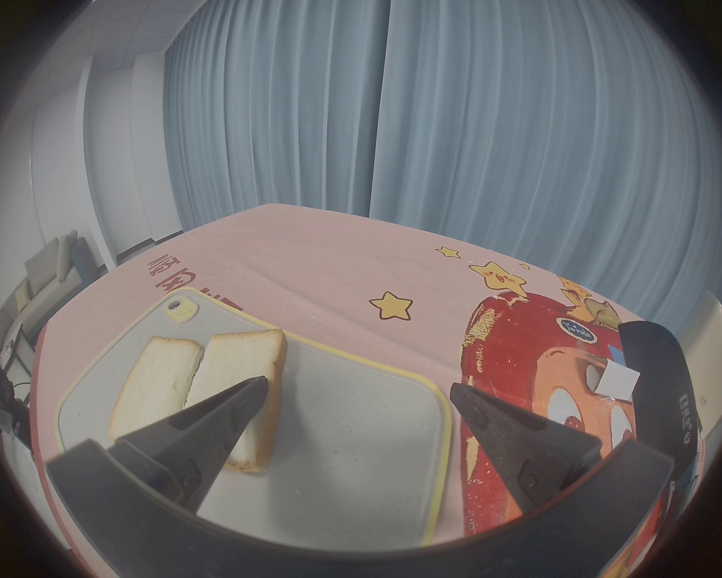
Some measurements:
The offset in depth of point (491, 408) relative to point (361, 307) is -10 centimeters.
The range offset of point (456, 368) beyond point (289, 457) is 5 centimeters.
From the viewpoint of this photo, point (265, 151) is 97 centimeters away.
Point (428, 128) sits 58 centimeters from the camera.
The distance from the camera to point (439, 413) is 9 centimeters.
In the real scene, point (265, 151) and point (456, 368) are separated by 139 centimeters, point to point.
